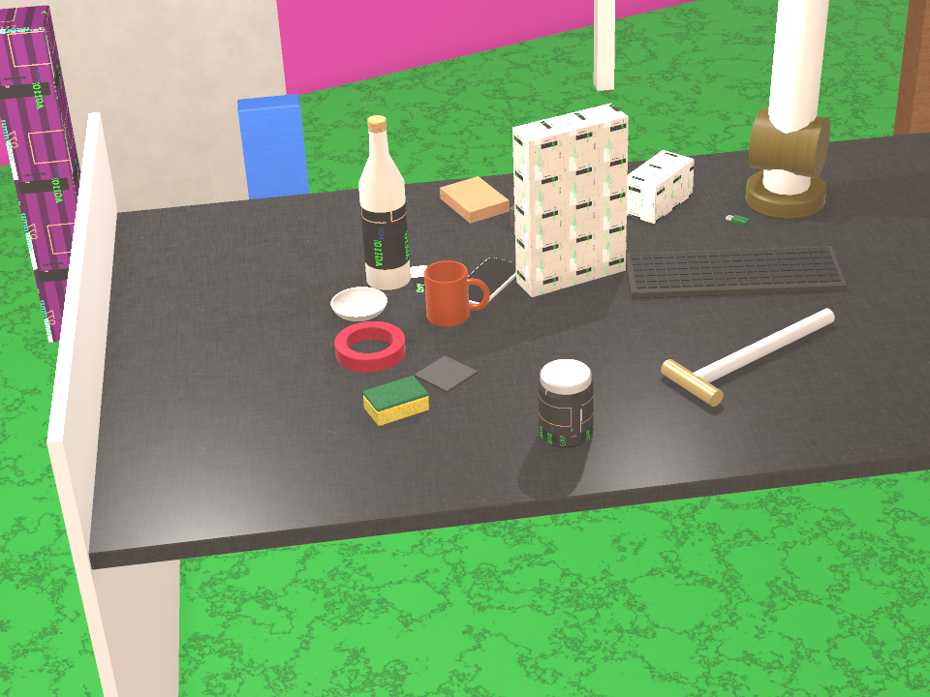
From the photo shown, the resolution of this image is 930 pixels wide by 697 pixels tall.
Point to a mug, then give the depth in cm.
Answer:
(450, 293), 262.6 cm

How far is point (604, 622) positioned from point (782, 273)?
3.056 ft

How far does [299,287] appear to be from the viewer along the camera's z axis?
109.59 inches

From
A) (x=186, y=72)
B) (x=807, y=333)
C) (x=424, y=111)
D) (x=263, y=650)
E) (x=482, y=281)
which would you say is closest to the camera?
(x=807, y=333)

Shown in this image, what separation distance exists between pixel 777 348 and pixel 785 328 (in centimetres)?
4.0

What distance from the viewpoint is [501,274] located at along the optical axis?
277.6 centimetres

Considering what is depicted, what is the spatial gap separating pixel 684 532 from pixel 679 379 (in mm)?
1122

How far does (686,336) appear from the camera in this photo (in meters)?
2.609

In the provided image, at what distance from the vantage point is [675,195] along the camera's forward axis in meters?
2.949

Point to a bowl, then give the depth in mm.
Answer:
(358,303), 2723 mm

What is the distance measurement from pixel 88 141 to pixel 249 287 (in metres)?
0.386

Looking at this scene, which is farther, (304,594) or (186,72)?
(186,72)

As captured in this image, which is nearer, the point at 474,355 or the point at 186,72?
the point at 474,355

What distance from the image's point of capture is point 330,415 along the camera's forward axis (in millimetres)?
2465

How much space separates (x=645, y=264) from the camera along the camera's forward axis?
2768 mm

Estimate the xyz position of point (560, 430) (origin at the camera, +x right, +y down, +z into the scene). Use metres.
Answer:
(0.138, 0.119, 2.352)

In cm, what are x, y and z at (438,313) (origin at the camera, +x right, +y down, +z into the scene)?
(-4.3, -5.8, 265.0)

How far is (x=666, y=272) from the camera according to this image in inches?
108.02

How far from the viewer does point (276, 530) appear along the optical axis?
224.2 cm
